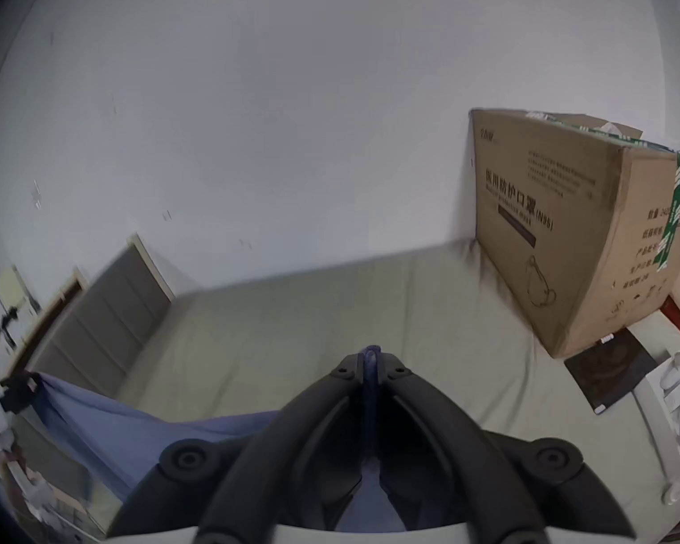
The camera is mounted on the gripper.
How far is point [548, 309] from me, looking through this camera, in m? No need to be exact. approx. 0.43 meters
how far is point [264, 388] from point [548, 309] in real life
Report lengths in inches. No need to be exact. approx. 28 inches
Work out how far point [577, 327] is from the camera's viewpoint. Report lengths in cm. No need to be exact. approx. 36 centimeters
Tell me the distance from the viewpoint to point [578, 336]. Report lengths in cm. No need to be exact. approx. 37 centimeters
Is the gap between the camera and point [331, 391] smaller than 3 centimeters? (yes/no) no
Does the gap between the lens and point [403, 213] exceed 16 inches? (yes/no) yes
